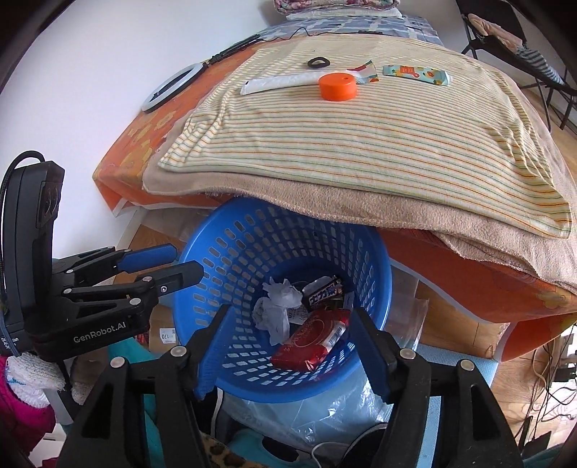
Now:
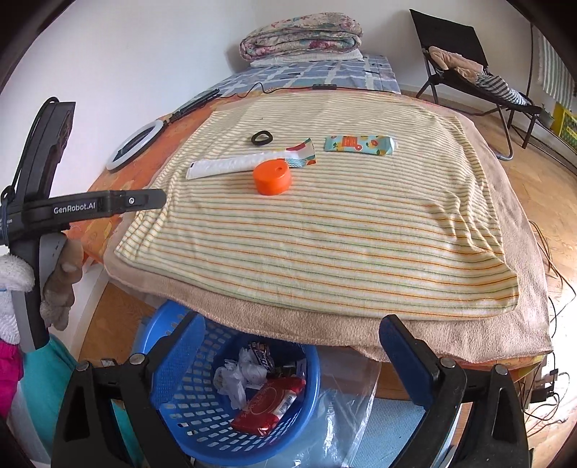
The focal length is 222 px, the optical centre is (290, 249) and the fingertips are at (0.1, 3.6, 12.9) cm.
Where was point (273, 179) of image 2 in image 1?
[341, 85]
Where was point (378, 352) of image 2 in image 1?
[462, 246]
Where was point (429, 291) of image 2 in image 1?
[499, 196]
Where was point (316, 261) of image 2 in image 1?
[393, 153]
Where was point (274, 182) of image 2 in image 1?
[342, 87]
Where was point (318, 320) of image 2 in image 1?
[403, 204]
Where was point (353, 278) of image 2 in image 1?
[431, 170]
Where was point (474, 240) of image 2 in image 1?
[529, 167]
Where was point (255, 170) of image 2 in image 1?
[319, 81]
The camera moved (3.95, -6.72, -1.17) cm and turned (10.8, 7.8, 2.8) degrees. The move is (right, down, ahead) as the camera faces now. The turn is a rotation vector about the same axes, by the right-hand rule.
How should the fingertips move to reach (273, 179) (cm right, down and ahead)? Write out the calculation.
Same point in image 1: (341, 85)
Lens distortion: too large to triangulate
Depth by eye ≈ 24.2 cm
Right of the camera ≈ -1.9 cm
Down from the camera ≈ -8.0 cm
From the fingertips = (right, down, depth) − fingertips = (-1.9, -8.0, 24.2) − (0.1, 3.6, 12.9) = (-2.0, -11.6, 11.3) cm
Between the fingers? no
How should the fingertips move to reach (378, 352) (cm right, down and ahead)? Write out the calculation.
Same point in image 1: (462, 246)
Lens distortion: too large to triangulate
Depth by eye ≈ 16.0 cm
Right of the camera ≈ 7.3 cm
Down from the camera ≈ 8.6 cm
From the fingertips = (right, down, depth) − fingertips = (7.3, 8.6, 16.0) − (0.1, 3.6, 12.9) = (7.2, 5.0, 3.1) cm
Between the fingers? no
